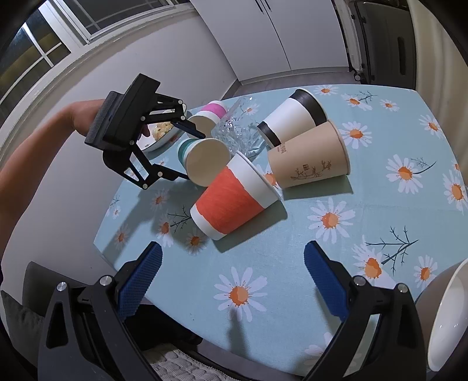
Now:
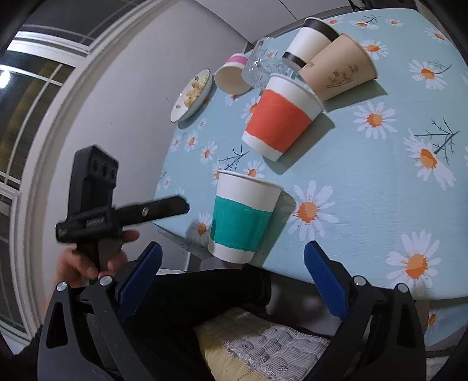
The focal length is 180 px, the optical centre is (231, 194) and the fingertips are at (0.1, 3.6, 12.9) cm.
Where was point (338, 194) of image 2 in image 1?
[272, 287]
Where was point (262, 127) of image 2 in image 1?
[212, 208]
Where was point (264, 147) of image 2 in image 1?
[208, 227]
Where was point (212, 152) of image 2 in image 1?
[163, 201]
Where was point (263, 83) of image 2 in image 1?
[231, 146]
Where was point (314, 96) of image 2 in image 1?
[273, 188]
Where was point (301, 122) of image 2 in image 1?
[252, 211]
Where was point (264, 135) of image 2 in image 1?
[212, 216]
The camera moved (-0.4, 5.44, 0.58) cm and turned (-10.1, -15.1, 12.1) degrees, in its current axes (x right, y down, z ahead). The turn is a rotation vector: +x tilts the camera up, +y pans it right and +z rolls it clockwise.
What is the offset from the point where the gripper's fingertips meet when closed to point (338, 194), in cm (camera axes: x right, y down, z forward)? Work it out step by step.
Same point in image 1: (272, 287)
Lens distortion: too large to triangulate
Depth: about 16.0 cm
Right of the camera: about 10.9 cm
Down from the camera: about 0.0 cm
From the fingertips = (right, down, depth) - fingertips = (10.9, 0.0, 16.0) - (0.1, 3.6, 12.9) = (10.8, -3.6, 3.1) cm
Is that point where the fingertips would close? no
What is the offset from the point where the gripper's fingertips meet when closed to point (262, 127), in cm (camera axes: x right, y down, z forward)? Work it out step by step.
Same point in image 1: (212, 208)
Lens distortion: too large to triangulate
Depth: about 18.7 cm
Right of the camera: about 3.4 cm
Down from the camera: about -7.4 cm
From the fingertips = (right, down, depth) - fingertips = (3.4, -7.4, 18.7) - (0.1, 3.6, 12.9) = (3.3, -11.0, 5.8) cm
Is that point where the fingertips would close? no
